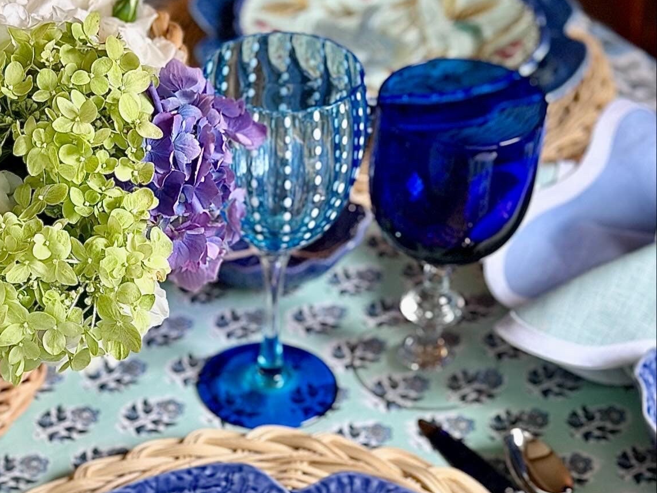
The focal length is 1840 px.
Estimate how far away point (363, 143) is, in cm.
105.6
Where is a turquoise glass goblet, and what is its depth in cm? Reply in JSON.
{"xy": [286, 207], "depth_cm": 103.4}
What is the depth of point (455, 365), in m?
1.163
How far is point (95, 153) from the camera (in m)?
0.868
